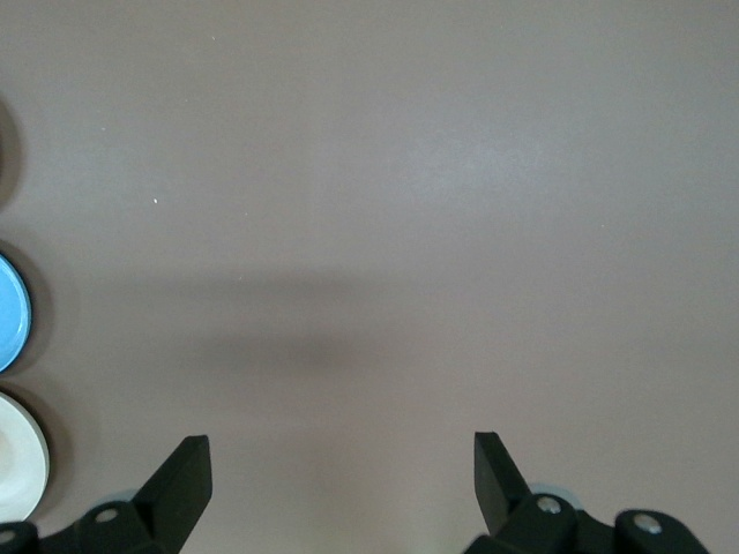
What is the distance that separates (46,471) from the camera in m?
0.604

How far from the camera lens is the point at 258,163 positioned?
555 millimetres

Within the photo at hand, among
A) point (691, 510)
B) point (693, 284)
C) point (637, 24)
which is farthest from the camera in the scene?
point (691, 510)

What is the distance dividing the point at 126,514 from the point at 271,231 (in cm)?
48.3

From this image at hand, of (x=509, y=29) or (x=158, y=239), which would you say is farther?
(x=158, y=239)

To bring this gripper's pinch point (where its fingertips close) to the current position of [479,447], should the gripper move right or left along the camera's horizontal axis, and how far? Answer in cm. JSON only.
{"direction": "right", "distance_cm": 4.5}

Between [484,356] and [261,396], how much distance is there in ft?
0.988

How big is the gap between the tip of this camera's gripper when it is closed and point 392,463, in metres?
0.486

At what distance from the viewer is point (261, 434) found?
610mm

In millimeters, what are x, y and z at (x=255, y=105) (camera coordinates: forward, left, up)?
(545, 143, 212)

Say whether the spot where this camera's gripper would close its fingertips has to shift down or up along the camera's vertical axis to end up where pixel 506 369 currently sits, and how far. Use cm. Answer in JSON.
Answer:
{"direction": "down", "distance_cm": 5.9}

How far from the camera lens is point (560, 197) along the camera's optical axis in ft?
1.782

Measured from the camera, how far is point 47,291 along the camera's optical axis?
59.5 cm

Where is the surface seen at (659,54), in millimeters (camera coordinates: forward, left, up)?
(513, -333, 260)

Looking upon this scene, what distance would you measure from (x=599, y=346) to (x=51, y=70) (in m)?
0.773

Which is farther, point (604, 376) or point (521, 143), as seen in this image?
point (604, 376)

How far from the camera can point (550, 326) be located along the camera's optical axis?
0.568 meters

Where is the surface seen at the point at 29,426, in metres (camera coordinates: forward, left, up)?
(0.593, 0.460, -0.198)

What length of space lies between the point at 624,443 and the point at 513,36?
53.5 centimetres

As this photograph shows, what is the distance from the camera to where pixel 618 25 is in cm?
51.0

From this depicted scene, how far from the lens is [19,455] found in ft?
2.001

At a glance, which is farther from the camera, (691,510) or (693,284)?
(691,510)

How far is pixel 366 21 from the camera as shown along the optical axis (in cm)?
52.3

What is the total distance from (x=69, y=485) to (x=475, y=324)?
0.619 meters

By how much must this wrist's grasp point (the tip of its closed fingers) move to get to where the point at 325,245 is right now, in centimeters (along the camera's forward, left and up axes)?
(40.3, 4.9, 10.2)

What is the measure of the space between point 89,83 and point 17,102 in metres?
0.097

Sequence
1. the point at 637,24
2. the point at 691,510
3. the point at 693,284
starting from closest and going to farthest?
the point at 637,24 → the point at 693,284 → the point at 691,510
